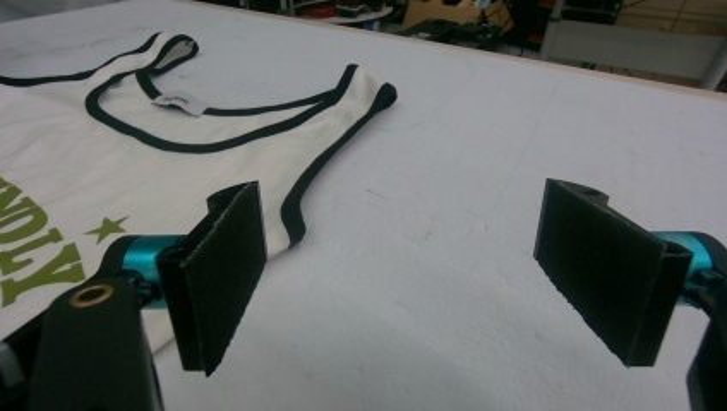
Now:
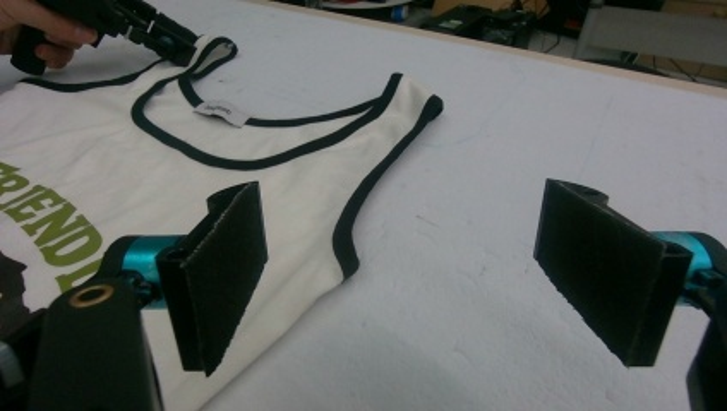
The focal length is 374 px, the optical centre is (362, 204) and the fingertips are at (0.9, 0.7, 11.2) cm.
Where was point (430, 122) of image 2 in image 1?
[384, 110]
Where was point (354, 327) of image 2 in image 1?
[299, 287]
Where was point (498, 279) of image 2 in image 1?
[440, 242]
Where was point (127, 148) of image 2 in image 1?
[80, 136]
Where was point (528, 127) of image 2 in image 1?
[478, 113]
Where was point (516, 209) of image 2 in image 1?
[462, 182]
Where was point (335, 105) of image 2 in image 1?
[292, 96]
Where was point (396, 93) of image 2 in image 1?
[352, 83]
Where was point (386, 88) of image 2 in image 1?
[341, 79]
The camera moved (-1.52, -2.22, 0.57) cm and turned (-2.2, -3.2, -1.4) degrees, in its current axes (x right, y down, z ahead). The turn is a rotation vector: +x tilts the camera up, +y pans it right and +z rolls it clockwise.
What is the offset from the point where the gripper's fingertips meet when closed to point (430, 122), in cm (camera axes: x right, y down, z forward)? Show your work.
Same point in image 1: (384, 110)
Lens distortion: small
With the camera's turn undone = (384, 110) rotated by (2.2, 3.2, 1.4) degrees = (408, 95)
Shift in y = 95 - 122 = -27 px
Pixels from centre = 95 - 204 = -109 px
Depth = (focal length · move down - pixels from centre · move ahead) / shift = (374 · (-2.22) - (-109) · 0.57) / (-27) = (-830.28 - (-62.13)) / (-27) = -768.15 / (-27) = 28.4 cm
Right of the camera = (x - centre x) · depth / focal length = (430 - 362) · 28.4 / 374 = 5.2 cm
Down from the camera = (y - centre y) · depth / focal length = (122 - 204) · 28.4 / 374 = -6.2 cm
From the fingertips = (right, down, depth) - fingertips = (5.2, -6.2, 28.4) - (0.9, 0.7, 11.2) = (4.3, -6.9, 17.2) cm
Between the fingers? no
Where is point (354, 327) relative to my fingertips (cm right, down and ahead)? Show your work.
Same point in image 1: (299, 287)
Lens distortion: small
With the camera's turn undone = (299, 287) rotated by (2.2, 3.2, 1.4) degrees = (319, 270)
Shift in y = 270 - 327 = -57 px
Pixels from centre = 270 - 204 = 66 px
Depth = (focal length · move down - pixels from centre · move ahead) / shift = (374 · (-2.22) - 66 · 0.57) / (-57) = (-830.28 - 37.62) / (-57) = -867.9 / (-57) = 15.2 cm
Right of the camera = (x - centre x) · depth / focal length = (354 - 362) · 15.2 / 374 = -0.3 cm
Down from the camera = (y - centre y) · depth / focal length = (327 - 204) · 15.2 / 374 = 5.0 cm
From the fingertips = (right, down, depth) - fingertips = (-0.3, 5.0, 15.2) - (0.9, 0.7, 11.2) = (-1.2, 4.3, 4.0) cm
Between the fingers? no
